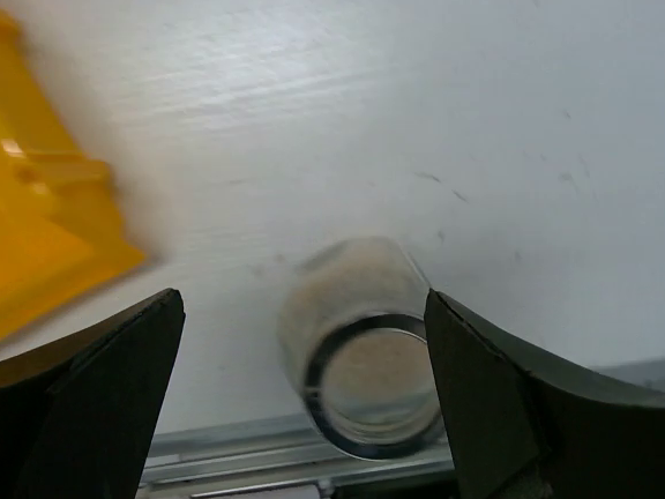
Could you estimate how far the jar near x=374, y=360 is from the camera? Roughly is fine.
197 millimetres
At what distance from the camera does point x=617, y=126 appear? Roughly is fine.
277 millimetres
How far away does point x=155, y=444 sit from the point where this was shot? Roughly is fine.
301 millimetres
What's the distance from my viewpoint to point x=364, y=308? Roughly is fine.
196 millimetres
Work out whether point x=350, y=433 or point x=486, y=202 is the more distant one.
point x=486, y=202
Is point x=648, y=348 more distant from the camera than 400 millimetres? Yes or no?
no
